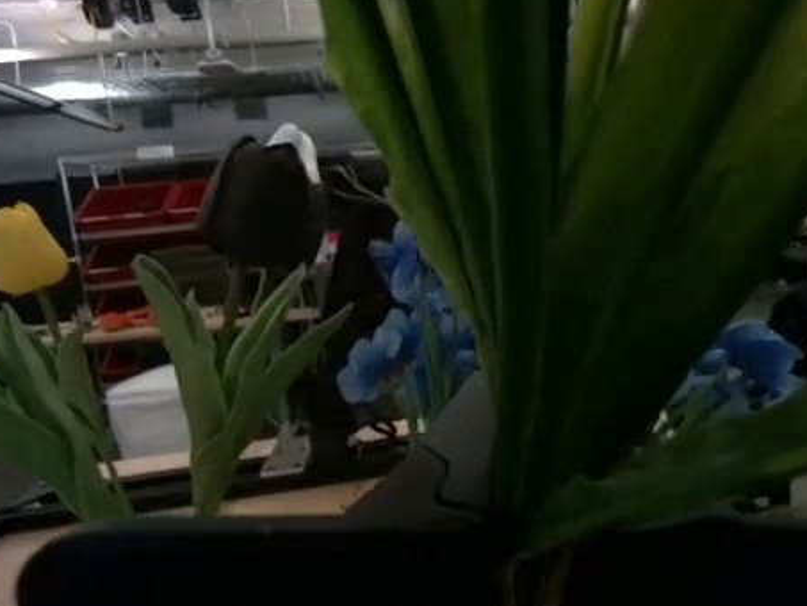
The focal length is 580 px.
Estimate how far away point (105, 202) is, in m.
3.43
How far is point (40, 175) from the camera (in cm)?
394.4
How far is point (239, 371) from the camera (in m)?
0.23
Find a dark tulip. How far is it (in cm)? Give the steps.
Location: (264, 216)
Opposite edges: (248, 264), (288, 144)
Size in pixels = √((288 − 248)² + (264 − 144)²) = 126 px
Actual size ≈ 4.6 cm
Depth = focal length × actual size ÷ size in pixels = 580 × 4.6 ÷ 126 = 21.2 cm
